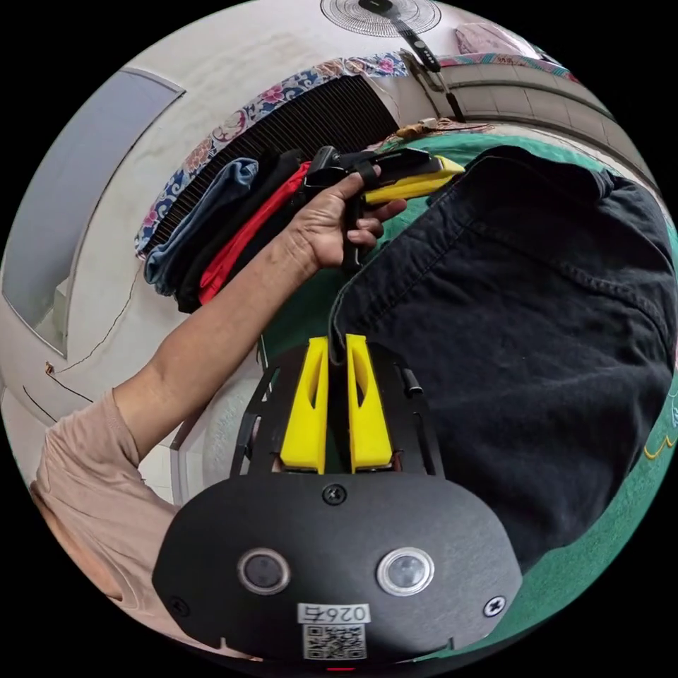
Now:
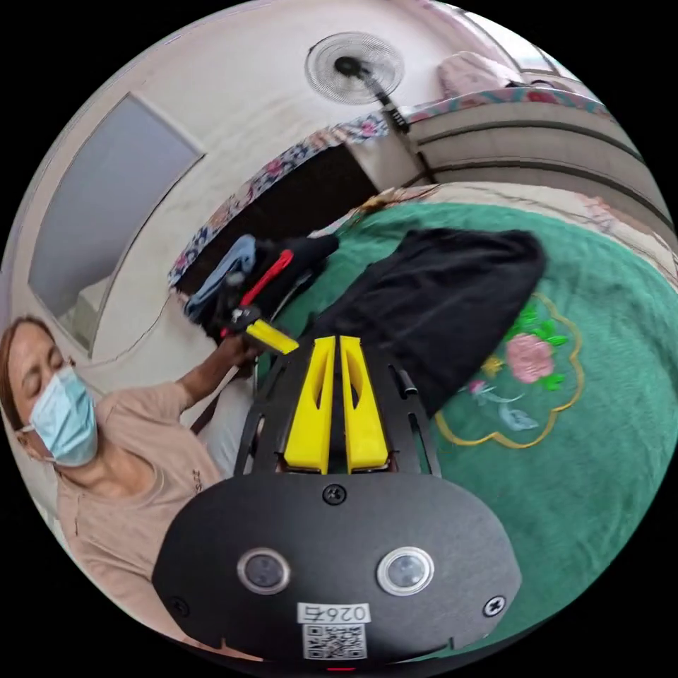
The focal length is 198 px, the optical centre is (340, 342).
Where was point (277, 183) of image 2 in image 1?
[277, 112]
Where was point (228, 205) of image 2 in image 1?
[211, 140]
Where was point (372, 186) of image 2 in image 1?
[394, 123]
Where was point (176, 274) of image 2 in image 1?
[145, 235]
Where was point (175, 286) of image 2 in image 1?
[144, 251]
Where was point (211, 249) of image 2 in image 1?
[188, 194]
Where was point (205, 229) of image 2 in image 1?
[180, 172]
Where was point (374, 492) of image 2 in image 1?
on the gripper
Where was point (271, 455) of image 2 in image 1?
on the gripper
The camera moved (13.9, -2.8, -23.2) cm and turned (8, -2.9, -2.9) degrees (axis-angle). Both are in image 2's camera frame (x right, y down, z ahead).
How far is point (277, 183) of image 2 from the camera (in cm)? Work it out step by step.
Same point in image 1: (277, 112)
Lens distortion: too large to triangulate
Depth ≈ 76.9 cm
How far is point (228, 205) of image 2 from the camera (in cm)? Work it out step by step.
Same point in image 1: (211, 140)
Lens distortion: too large to triangulate
Depth ≈ 74.3 cm
